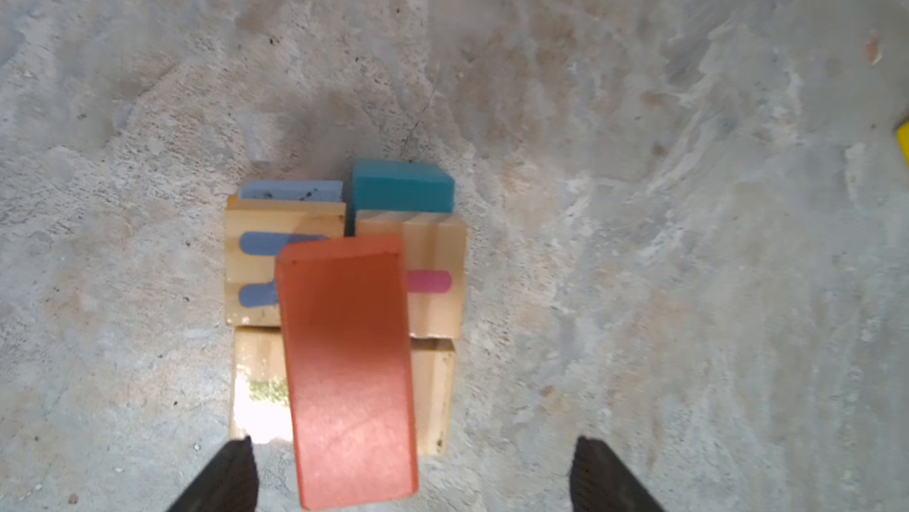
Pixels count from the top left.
Straight-line distance, gripper fingertips to the flat orange-red block seen at 346,376?

~0.029 m.

Left or right: which way must the jaws travel to line up with the tower seen at 342,294?

Left.

Given the gripper's current pointing direction, how far ahead of the fingertips is the tower seen at 342,294?

~0.031 m.

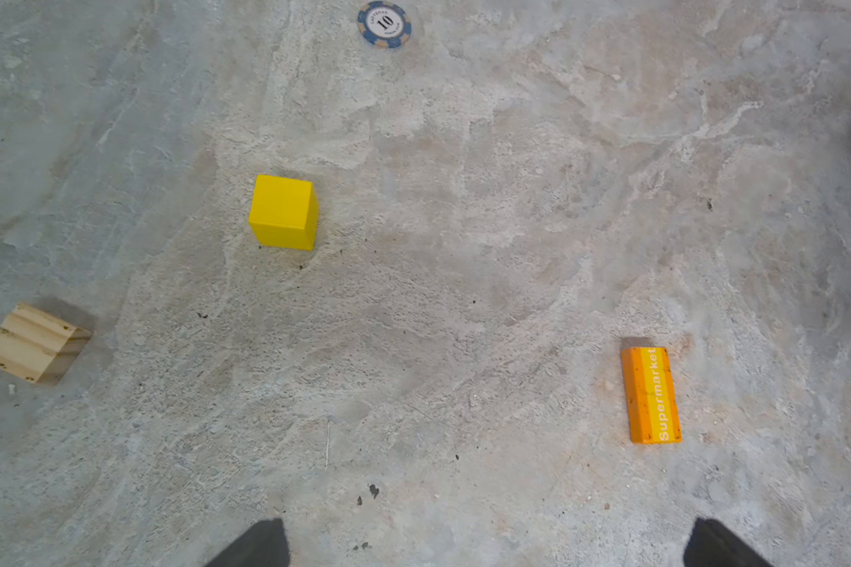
Straight-line distance, gripper fingertips to the yellow cube seen at 283,212?

~0.212 m.

Left or right: which way must the jaws travel to line up with the blue-and-white poker chip seen at 384,23?

Left.

Given the gripper's current pointing direction, how far ahead of the fingertips is the blue-and-white poker chip seen at 384,23?

~0.323 m.

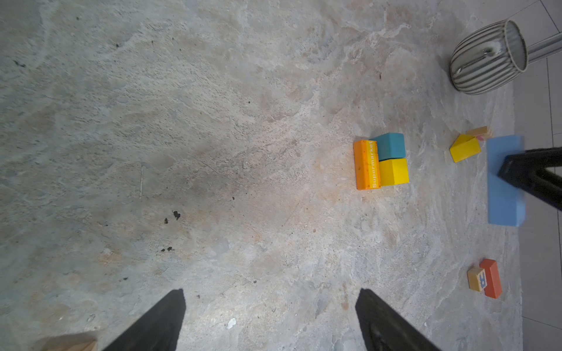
Straight-line distance, gripper fingertips to the yellow wedge seen at 464,148?

~0.449 m.

